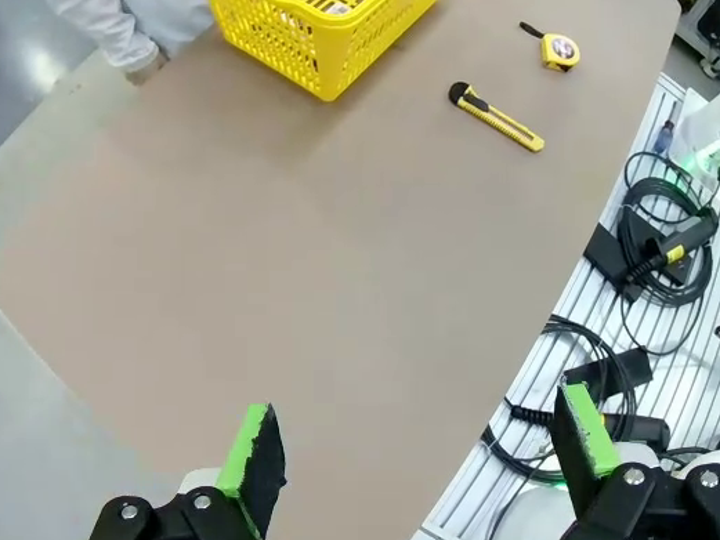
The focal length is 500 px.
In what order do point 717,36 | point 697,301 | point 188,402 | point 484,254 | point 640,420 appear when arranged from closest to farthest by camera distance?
1. point 188,402
2. point 484,254
3. point 640,420
4. point 697,301
5. point 717,36

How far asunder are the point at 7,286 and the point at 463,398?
0.558 m

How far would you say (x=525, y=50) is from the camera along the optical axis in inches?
26.51

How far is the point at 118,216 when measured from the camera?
1.798 ft

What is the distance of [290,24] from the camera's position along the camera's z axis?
0.469 metres

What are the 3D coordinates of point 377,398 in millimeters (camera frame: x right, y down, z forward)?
(18, 135, 514)

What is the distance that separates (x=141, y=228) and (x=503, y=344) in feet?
1.431

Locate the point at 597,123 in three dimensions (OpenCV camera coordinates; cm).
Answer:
(34.3, -21.1, 64.6)

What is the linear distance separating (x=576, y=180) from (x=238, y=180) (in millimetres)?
433

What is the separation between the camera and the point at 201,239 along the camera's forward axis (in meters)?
0.548

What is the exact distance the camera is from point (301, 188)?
57.6 cm

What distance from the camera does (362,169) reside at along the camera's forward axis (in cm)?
58.9

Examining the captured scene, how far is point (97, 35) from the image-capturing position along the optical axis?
0.701m

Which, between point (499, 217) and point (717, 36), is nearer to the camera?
point (499, 217)

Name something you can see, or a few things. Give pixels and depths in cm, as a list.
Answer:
- basket [249, 14]: 50.1 cm

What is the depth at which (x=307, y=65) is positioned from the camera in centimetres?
53.5

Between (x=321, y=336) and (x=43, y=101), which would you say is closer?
(x=321, y=336)

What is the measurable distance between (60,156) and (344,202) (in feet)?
4.737
